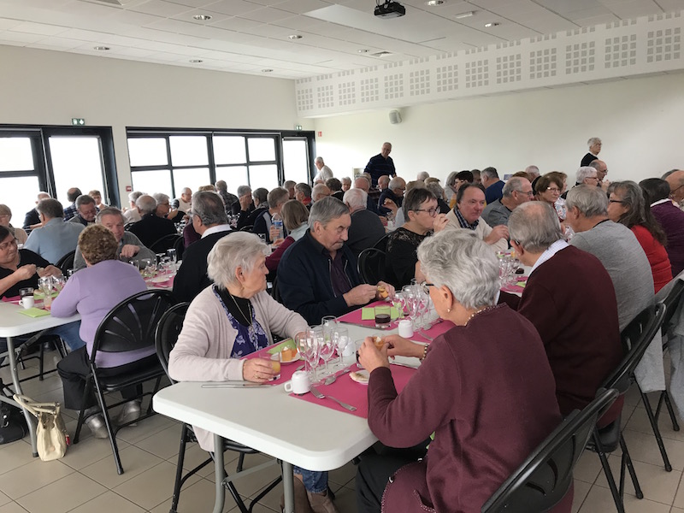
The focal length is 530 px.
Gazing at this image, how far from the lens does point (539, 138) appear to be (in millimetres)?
10086

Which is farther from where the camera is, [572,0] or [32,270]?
[572,0]

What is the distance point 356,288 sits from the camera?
289 cm

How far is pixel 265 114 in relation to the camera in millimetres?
12070

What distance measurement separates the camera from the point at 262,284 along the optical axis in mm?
2330

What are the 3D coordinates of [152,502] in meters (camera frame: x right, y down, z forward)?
(-0.95, 1.23, 2.65)

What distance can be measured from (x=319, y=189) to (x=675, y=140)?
20.3ft

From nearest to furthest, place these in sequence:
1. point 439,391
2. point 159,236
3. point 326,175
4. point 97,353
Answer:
point 439,391
point 97,353
point 159,236
point 326,175

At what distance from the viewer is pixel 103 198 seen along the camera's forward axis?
31.9ft

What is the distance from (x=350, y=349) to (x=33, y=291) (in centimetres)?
249

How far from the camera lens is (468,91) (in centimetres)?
1003

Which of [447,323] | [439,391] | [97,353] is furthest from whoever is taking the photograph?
[97,353]

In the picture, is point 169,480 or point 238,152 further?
point 238,152

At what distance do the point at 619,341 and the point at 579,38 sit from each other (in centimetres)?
803

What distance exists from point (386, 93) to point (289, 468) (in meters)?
10.4

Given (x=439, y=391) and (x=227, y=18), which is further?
(x=227, y=18)

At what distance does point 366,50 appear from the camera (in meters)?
9.36

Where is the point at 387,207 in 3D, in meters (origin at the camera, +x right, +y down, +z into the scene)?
(0.67, -0.72, 7.78)

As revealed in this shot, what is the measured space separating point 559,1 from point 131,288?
6.68 metres

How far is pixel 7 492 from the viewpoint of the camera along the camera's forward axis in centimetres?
280

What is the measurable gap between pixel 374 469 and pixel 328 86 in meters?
11.3

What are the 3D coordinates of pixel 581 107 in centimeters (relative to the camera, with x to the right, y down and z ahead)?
(431, -268, 954)

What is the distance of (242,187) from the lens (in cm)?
809
